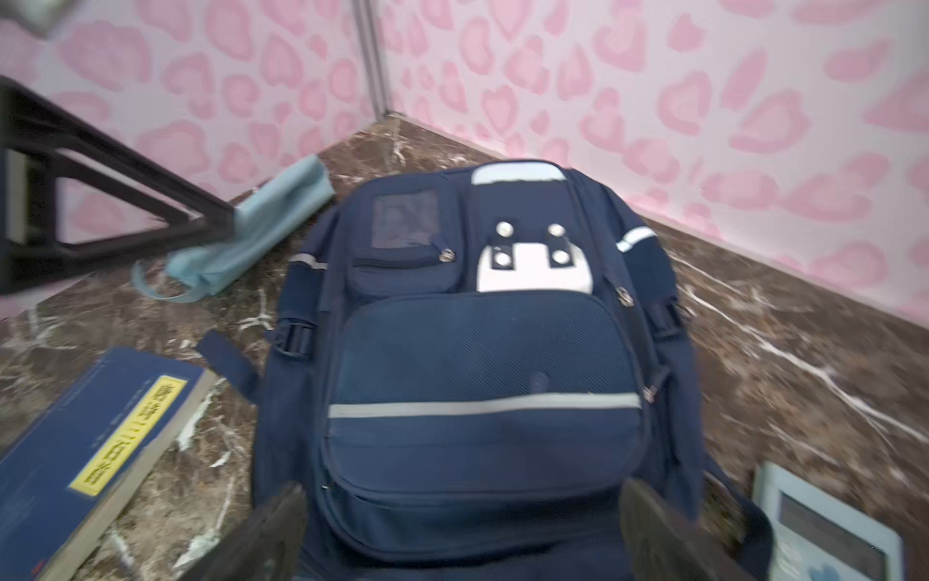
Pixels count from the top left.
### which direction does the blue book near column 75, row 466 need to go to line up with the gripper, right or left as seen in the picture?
Right.

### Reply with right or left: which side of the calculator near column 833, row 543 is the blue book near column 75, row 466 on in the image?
Left.

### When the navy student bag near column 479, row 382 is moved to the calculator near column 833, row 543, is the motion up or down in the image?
Down.

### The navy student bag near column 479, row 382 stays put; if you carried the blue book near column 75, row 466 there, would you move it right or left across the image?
Right.

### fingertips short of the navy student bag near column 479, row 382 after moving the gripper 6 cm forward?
Yep.

